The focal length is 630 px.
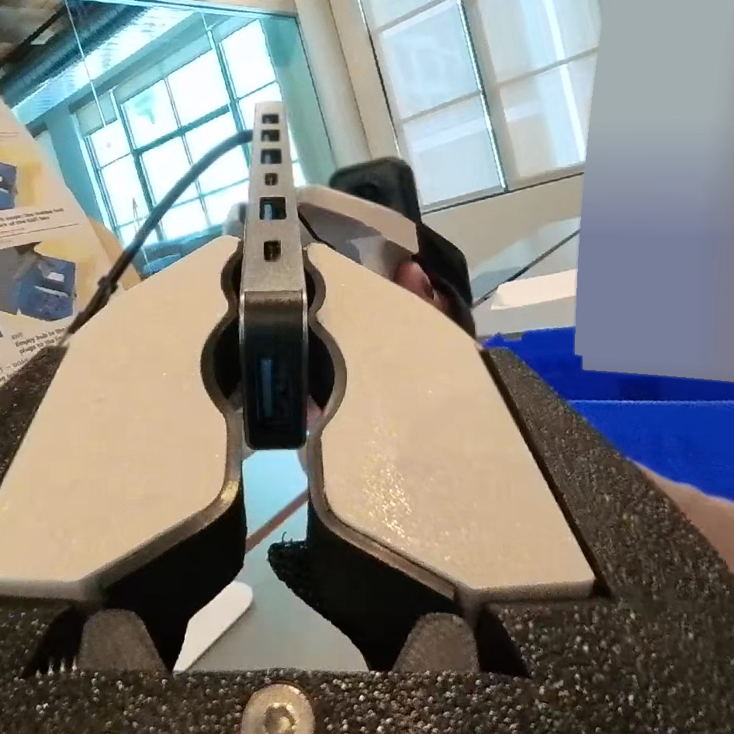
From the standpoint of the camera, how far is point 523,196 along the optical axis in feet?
14.041

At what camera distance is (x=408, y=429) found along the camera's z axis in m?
0.084

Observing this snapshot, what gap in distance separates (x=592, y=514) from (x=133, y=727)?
52 millimetres

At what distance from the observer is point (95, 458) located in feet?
0.242

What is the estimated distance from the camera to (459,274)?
24.6 centimetres

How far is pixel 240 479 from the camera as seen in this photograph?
7.4 centimetres

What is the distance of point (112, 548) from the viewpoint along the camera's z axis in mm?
65

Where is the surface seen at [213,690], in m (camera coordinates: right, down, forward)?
(-0.013, 0.026, 0.053)

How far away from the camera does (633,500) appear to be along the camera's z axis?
79 millimetres

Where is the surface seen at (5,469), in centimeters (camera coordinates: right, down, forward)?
(-4.3, 1.2, 7.1)

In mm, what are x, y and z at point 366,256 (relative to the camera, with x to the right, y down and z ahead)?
(-1, -37, 204)

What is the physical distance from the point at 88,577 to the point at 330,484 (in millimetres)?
28

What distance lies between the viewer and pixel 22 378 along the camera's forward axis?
0.085m

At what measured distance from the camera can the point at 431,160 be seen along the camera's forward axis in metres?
4.561
